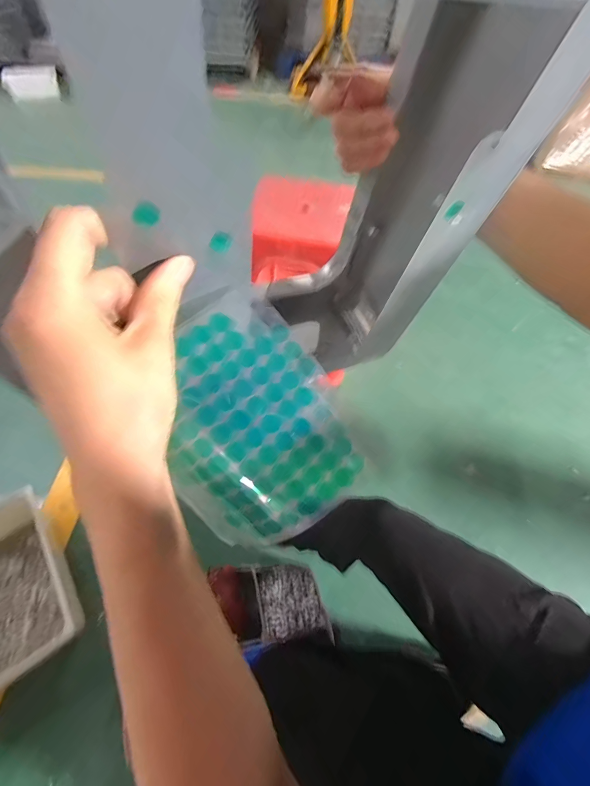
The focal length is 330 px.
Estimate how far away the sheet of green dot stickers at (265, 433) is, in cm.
19.4
